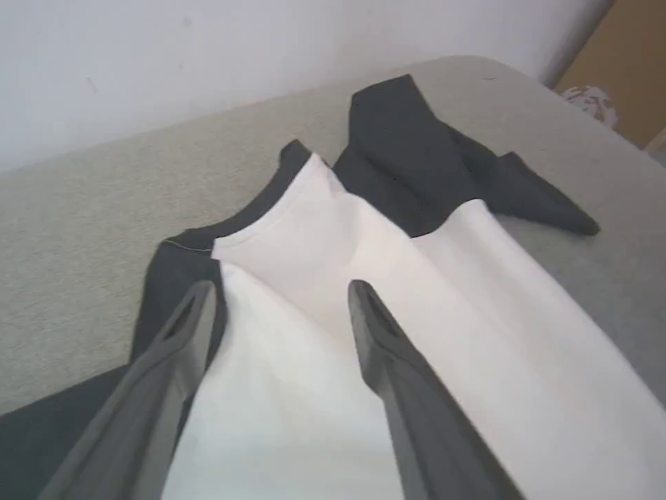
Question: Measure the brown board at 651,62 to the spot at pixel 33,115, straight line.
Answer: 111.4cm

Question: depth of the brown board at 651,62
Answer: 73.5cm

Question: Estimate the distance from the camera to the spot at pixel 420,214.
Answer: 28.6cm

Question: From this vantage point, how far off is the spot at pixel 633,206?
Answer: 33.7cm

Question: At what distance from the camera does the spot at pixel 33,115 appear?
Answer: 35.6cm

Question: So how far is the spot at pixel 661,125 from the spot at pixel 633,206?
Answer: 65.7cm

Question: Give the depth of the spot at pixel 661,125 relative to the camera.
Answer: 77.3cm

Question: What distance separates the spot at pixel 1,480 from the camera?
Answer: 14.2cm

